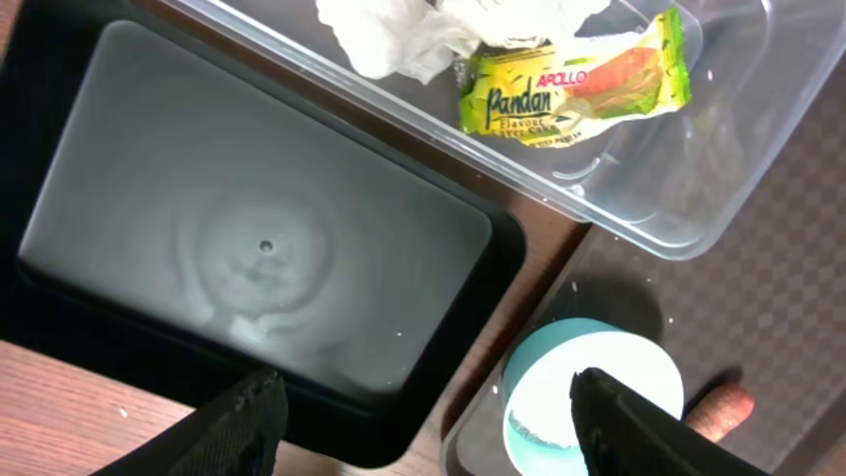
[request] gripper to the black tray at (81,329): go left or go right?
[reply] left
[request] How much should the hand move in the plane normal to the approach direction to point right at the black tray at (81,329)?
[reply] left by 20.5cm, then down by 8.8cm
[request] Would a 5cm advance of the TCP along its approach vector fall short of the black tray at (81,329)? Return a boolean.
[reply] true
